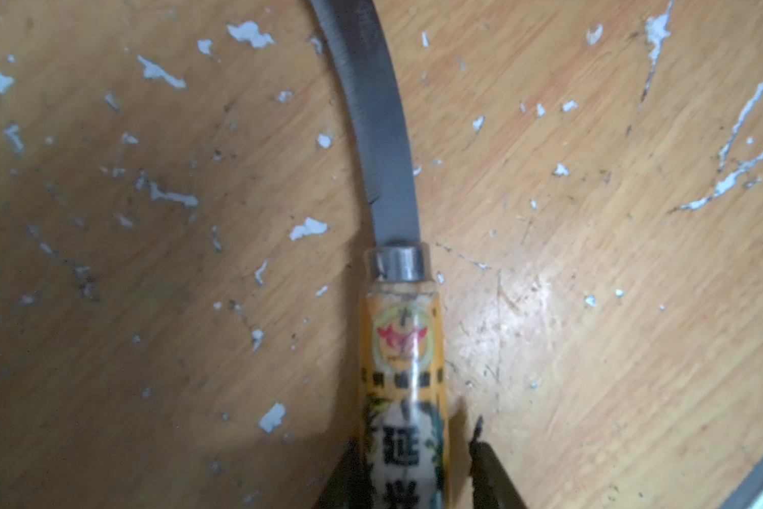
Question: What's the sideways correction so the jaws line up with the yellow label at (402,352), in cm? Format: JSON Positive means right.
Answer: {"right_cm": -0.2}

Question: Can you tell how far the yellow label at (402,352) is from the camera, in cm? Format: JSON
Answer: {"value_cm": 7.6}

